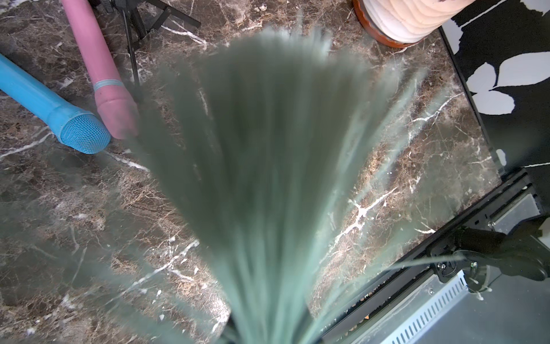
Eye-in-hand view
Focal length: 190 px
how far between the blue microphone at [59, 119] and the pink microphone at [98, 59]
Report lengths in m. ~0.090 metres
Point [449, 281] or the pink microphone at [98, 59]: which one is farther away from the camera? point [449, 281]
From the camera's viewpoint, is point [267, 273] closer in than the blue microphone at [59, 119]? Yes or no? yes
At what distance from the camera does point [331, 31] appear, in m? ~0.415 metres
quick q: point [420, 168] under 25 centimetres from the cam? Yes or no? no
